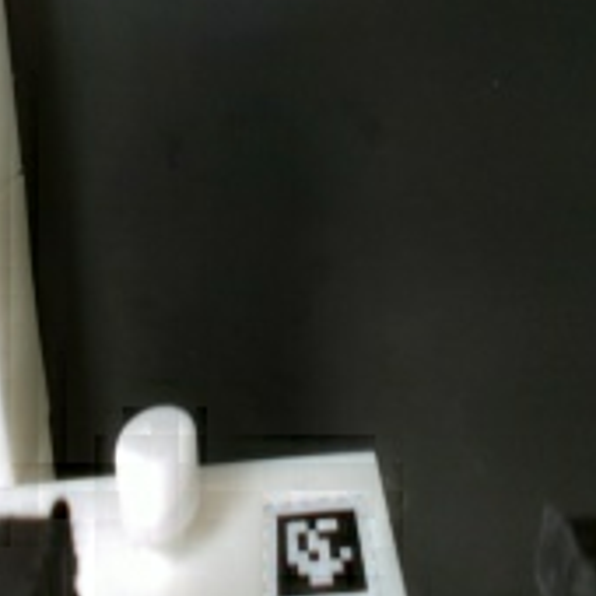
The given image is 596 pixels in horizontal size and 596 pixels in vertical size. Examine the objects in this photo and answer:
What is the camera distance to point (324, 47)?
0.589ft

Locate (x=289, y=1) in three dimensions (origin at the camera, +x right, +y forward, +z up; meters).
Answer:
(-0.003, 0.176, 0.054)

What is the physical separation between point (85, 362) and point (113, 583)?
3.21 inches

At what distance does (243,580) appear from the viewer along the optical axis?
0.418 feet

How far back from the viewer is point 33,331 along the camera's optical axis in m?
0.19

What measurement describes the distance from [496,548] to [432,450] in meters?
0.04

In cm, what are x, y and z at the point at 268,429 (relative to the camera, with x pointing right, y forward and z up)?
(-1.1, 20.6, -2.7)

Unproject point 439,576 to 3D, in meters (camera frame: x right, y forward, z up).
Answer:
(0.055, 0.222, -0.061)

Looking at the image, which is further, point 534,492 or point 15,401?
point 534,492

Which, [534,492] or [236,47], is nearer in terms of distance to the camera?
[236,47]

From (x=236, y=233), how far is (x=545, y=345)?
112 mm

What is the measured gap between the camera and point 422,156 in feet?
0.62

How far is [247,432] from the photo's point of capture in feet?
0.68

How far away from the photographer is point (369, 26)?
179 millimetres

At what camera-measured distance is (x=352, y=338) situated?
20.1 cm

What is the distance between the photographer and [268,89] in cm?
18.1

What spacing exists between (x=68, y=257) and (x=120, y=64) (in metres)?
0.04

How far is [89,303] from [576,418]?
178mm

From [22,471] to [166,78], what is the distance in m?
0.09

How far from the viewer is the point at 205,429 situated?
205mm

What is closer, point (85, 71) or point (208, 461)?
point (85, 71)
